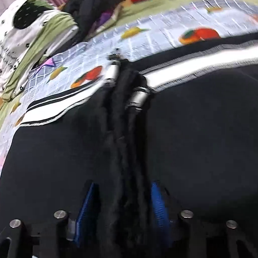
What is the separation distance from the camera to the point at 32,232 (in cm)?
5.8

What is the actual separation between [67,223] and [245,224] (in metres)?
0.116

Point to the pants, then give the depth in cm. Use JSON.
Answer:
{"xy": [221, 137], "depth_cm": 11.1}

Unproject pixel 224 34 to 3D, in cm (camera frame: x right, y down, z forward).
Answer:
(17.9, -18.3, 21.1)

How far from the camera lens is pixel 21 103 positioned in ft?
1.550

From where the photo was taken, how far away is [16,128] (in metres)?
0.366

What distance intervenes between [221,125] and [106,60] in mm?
279

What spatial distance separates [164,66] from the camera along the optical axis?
195 millimetres

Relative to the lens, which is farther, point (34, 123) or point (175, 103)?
point (34, 123)

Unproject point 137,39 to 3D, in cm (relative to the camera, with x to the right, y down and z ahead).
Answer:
(2.0, -20.5, 31.4)

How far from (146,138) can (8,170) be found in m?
0.224

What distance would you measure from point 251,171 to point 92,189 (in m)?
0.121

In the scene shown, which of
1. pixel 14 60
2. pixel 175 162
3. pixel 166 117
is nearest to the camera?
pixel 175 162

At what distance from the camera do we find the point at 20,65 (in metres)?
0.568

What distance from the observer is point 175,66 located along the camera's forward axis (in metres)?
0.188

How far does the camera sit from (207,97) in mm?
138

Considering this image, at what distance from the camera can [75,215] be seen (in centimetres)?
7.4

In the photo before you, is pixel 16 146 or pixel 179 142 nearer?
pixel 179 142
